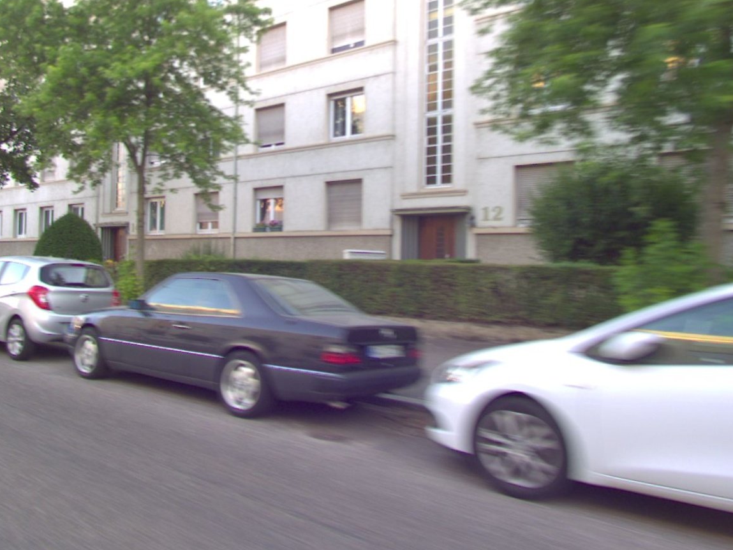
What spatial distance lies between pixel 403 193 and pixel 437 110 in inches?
107

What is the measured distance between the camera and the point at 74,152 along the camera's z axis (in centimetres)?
1533

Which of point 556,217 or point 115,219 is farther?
point 115,219

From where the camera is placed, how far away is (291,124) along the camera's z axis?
901 inches

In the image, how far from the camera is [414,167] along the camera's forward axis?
798 inches

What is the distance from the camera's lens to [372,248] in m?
20.9

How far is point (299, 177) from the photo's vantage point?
22.7 m

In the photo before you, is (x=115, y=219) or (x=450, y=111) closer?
(x=450, y=111)

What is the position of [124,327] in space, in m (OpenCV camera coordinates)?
(-2.73, 0.58, 6.98)

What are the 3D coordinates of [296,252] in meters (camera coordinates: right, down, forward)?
(-2.54, -0.77, 22.75)

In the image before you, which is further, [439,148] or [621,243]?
[439,148]

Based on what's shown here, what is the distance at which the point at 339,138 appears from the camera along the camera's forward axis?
22.0 metres

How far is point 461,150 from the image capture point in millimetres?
19326

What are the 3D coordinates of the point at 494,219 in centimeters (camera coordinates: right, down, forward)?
(358, -156, 1853)

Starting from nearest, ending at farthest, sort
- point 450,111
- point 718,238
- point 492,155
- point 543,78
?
point 543,78 → point 718,238 → point 492,155 → point 450,111

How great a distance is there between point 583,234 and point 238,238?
50.0 feet

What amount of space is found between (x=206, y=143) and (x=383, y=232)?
23.1 feet

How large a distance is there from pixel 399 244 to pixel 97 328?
13.9 m

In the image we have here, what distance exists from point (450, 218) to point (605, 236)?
27.8ft

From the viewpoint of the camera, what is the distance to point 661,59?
5.73 meters

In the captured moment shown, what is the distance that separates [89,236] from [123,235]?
21.8 feet

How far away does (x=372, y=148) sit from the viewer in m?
20.9

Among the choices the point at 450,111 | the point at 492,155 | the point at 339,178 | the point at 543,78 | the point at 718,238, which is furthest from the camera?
the point at 339,178
